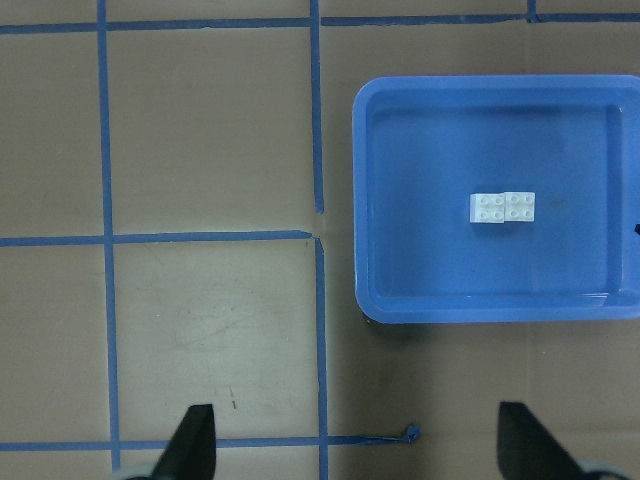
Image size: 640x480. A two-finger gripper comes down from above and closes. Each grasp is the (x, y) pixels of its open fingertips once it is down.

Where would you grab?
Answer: [[498, 184], [498, 231]]

